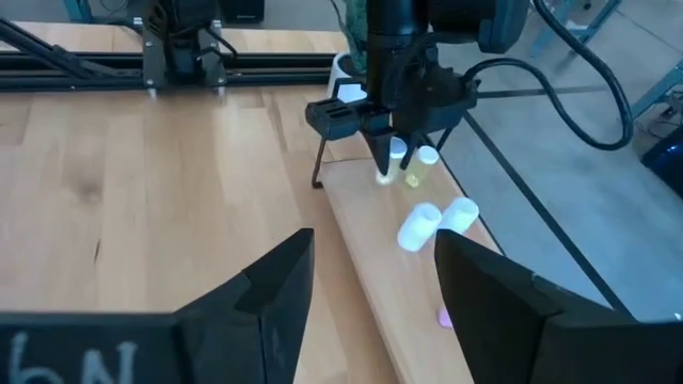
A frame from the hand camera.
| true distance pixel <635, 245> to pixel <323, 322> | 2.23 meters |
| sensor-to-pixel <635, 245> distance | 1.88 meters |
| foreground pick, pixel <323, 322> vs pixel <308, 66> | pixel <323, 322> |
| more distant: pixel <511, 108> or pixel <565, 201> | pixel <511, 108> |
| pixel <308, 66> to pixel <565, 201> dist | 1.92 meters |
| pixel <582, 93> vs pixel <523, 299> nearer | pixel <523, 299> |
